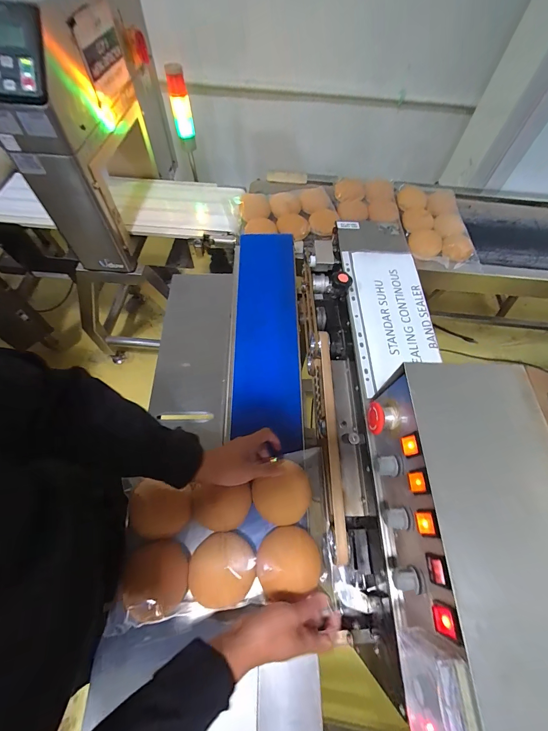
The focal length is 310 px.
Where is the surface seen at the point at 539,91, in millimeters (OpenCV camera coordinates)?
(705, -728, 812)

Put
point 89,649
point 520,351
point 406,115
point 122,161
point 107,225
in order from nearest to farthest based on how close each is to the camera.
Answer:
point 89,649 → point 107,225 → point 122,161 → point 406,115 → point 520,351

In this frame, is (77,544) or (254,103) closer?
(77,544)

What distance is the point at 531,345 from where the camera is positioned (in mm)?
1531

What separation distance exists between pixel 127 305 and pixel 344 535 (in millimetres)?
1553

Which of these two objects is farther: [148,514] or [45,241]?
[45,241]

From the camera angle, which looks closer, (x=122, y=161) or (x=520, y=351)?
(x=122, y=161)

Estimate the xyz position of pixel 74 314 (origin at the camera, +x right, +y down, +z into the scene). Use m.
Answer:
(-1.013, -0.262, 1.554)

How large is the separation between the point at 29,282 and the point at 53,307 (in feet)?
0.670

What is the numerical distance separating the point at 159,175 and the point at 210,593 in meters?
1.204

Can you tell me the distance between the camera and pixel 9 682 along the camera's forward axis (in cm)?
39.0

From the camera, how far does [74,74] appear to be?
790 millimetres

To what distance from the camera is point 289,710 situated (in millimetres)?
415

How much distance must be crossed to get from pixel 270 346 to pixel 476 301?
1.587 m

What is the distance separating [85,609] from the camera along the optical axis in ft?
1.469

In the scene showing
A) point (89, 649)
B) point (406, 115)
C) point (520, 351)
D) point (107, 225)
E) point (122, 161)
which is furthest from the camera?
point (520, 351)

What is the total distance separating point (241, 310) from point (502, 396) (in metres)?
0.659

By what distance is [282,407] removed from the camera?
801mm

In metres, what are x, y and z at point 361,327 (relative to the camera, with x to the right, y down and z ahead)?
(0.149, -0.065, 0.520)

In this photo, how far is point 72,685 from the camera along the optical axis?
1.314 ft

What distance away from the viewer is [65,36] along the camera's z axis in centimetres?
66.7

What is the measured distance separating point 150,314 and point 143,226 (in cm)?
75.9

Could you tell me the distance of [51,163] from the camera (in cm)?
66.9
